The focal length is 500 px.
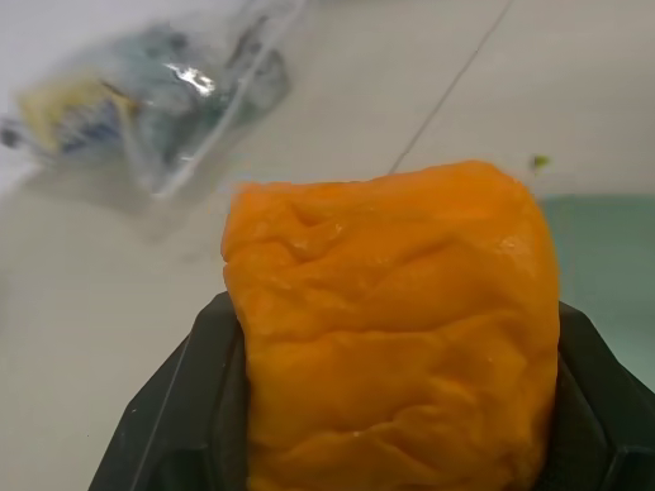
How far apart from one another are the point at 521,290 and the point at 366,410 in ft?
0.09

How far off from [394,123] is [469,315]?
27.2 centimetres

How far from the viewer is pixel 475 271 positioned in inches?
2.60

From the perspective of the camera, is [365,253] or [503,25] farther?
[503,25]

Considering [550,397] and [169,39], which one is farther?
[169,39]

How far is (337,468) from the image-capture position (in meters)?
0.07

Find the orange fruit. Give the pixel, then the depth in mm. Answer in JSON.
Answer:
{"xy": [390, 335], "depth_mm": 67}

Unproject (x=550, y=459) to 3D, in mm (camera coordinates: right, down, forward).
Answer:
(31, 30, 68)

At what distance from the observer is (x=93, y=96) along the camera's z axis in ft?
1.29

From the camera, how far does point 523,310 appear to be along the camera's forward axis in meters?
0.07

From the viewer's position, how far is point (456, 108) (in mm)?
309

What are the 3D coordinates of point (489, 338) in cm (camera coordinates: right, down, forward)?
(2.1, 1.2, 6.5)

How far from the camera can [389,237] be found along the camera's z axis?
70mm

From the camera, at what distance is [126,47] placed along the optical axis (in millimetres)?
411

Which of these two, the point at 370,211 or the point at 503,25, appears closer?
the point at 370,211

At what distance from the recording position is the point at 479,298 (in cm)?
6.6
